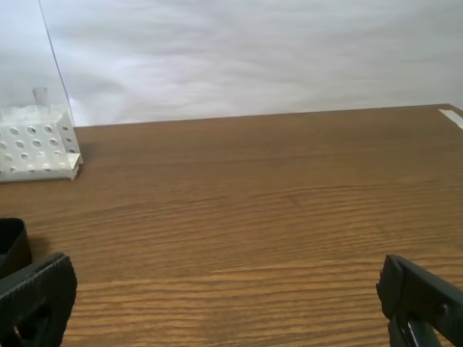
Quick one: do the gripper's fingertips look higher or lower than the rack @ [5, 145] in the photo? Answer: lower
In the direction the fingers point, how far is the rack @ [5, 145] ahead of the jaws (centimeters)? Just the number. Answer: 28.6
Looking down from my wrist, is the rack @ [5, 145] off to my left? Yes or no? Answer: yes
